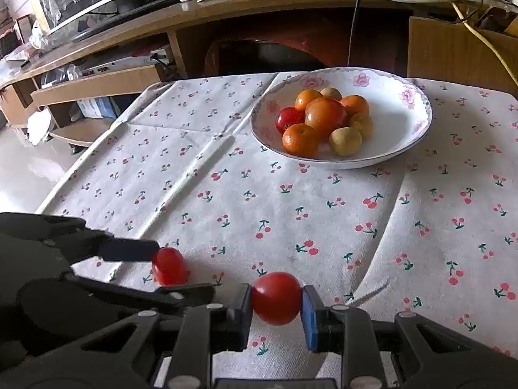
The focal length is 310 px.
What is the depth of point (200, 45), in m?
0.510
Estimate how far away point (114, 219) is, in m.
0.297
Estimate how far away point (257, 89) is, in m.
0.402
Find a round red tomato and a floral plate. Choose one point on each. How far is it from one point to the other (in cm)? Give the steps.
Round red tomato: pixel (277, 298), depth ≈ 13.5 cm
Floral plate: pixel (405, 127), depth ≈ 27.7 cm
Offset in the image plane ≈ 17.8 cm
Depth offset = 27.7 − 13.5 = 14.2 cm
Distance = √(offset in the image plane² + depth offset²) = √(17.8² + 14.2²) = 22.8 cm
